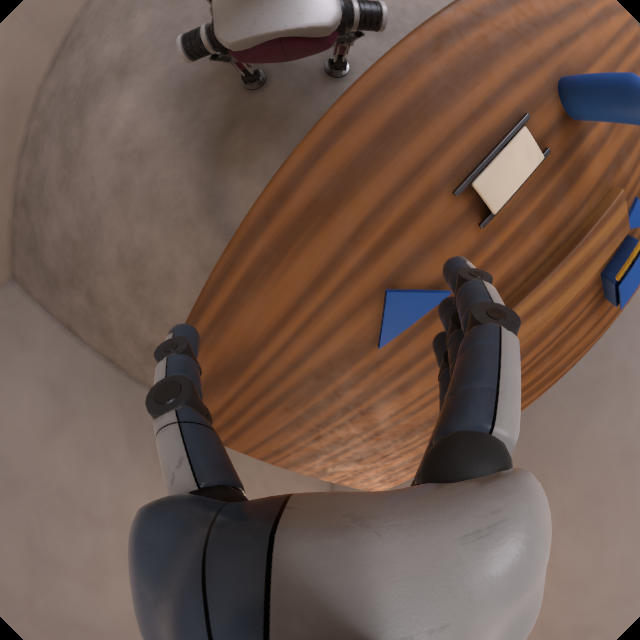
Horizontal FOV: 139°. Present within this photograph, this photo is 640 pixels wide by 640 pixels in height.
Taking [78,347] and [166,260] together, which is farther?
[78,347]

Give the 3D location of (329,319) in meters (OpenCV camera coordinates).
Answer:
(0.014, -0.001, 0.379)

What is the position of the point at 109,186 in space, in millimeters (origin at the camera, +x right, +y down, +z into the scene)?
(-1032, -654, 878)

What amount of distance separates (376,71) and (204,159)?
0.949 m

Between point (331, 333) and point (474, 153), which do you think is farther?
point (331, 333)

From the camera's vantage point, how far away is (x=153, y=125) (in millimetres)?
756

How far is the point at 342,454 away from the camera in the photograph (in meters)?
0.600

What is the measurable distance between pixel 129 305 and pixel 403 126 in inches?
62.28

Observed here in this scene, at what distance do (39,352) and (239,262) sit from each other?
2.021 meters

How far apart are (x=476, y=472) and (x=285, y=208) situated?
311mm

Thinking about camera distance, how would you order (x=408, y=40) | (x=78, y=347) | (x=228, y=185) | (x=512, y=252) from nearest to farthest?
1. (x=408, y=40)
2. (x=512, y=252)
3. (x=228, y=185)
4. (x=78, y=347)

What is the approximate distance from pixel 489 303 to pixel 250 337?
14.25 inches

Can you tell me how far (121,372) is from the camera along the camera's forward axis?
153.4cm

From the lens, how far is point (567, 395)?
3.021 ft

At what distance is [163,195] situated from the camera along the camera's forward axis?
943 millimetres

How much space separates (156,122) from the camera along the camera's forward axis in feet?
2.462

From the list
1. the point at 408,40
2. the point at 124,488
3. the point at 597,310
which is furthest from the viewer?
the point at 124,488

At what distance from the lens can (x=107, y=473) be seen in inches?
39.85

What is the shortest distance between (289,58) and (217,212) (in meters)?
0.726

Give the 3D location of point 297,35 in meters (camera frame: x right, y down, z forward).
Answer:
(-0.045, -0.574, 0.304)

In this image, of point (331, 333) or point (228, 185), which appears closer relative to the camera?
point (331, 333)

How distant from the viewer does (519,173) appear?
233 millimetres

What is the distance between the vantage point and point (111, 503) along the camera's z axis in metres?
0.902
